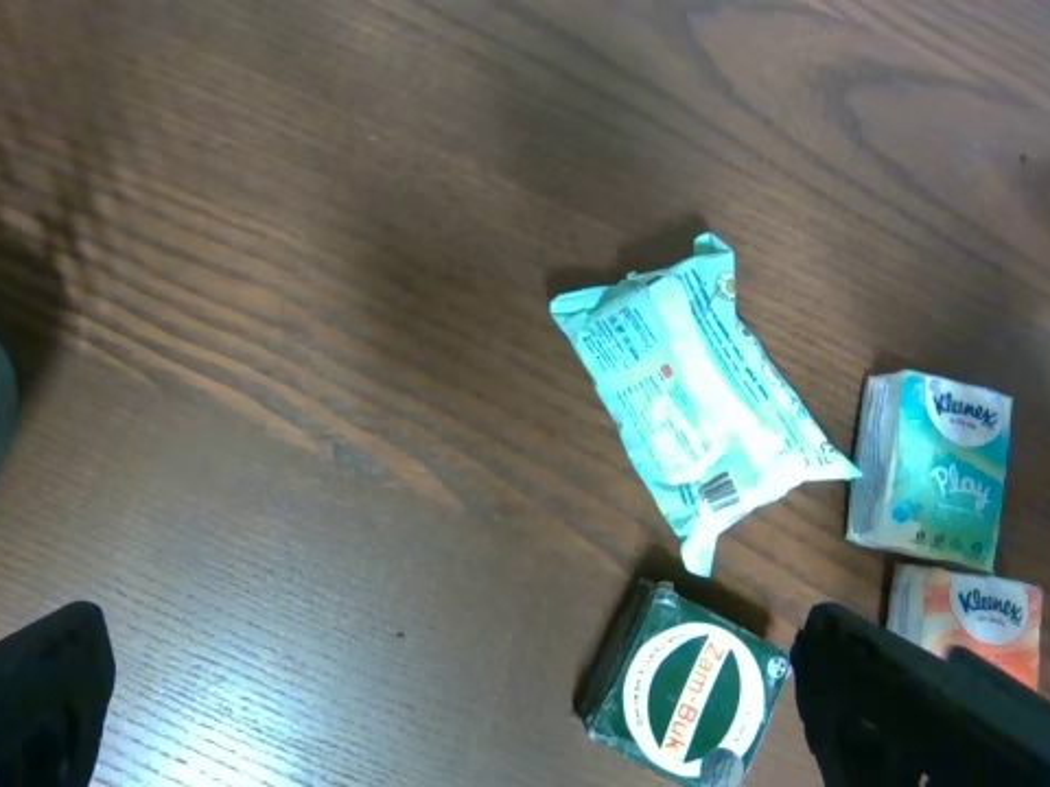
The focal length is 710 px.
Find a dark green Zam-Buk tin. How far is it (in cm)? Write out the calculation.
Location: (687, 676)
Endpoints: (602, 648), (765, 729)
Size in the image = √((765 - 602)² + (729 - 648)²) = 182 px
Real size ≈ 6.6 cm
Distance from the camera = focal length · real size / size in the image = 710 · 6.6 / 182 = 25.7 cm
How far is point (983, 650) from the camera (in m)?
0.275
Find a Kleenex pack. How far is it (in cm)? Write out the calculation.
Location: (935, 423)
Endpoints: (919, 555), (942, 379)
Size in the image = √((942 - 919)² + (555 - 379)²) = 177 px
Real size ≈ 7.3 cm
Distance from the camera = focal length · real size / size in the image = 710 · 7.3 / 177 = 29.3 cm
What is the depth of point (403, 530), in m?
0.291
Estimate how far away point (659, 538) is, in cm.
30.0
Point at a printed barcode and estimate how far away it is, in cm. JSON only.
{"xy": [716, 490], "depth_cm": 27.3}
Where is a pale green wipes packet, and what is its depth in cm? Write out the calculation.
Location: (727, 444)
Endpoints: (642, 274), (764, 504)
Size in the image = √((764 - 642)² + (504 - 274)²) = 260 px
Real size ≈ 10.0 cm
Distance from the camera = focal length · real size / size in the image = 710 · 10.0 / 260 = 27.3 cm
